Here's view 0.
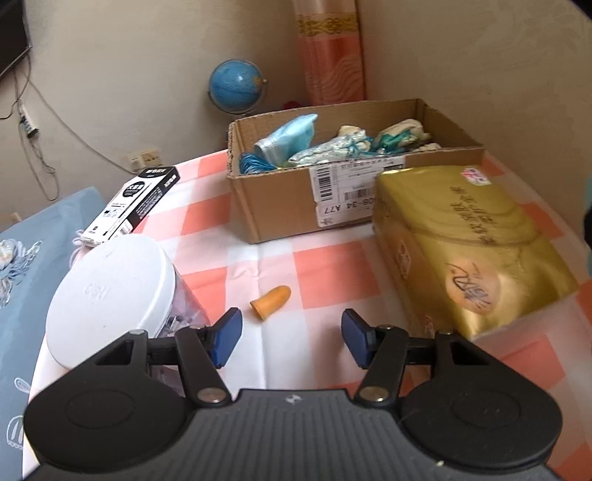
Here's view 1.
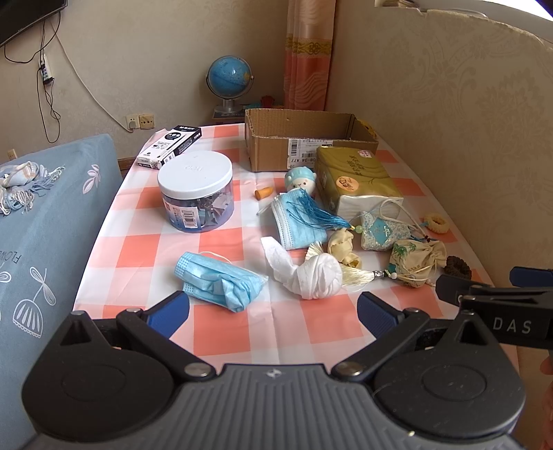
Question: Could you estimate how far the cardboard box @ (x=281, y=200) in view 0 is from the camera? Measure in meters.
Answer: approx. 0.205 metres

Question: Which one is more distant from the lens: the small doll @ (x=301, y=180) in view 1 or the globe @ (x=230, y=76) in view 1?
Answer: the globe

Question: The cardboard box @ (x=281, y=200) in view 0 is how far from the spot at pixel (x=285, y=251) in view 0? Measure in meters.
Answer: approx. 0.044 metres

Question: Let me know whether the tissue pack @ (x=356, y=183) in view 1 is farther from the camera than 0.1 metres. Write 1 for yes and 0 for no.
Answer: 1

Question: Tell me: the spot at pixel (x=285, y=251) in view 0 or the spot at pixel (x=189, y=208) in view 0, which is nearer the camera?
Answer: the spot at pixel (x=285, y=251) in view 0

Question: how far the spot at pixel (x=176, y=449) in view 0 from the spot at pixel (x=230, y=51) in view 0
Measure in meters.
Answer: approx. 1.200 metres

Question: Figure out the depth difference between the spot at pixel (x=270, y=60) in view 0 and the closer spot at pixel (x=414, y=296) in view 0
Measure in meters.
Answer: approx. 0.787 metres

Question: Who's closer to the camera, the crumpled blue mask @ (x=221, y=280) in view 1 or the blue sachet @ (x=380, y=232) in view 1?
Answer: the crumpled blue mask

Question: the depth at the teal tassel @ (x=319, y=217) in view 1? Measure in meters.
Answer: approx. 0.317 metres

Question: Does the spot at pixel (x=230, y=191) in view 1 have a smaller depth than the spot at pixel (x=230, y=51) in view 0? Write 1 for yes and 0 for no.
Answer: 1

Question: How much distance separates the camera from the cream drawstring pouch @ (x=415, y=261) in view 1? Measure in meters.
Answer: approx. 0.278 metres

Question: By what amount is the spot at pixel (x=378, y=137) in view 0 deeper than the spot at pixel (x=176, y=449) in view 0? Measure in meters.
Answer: approx. 0.207 metres

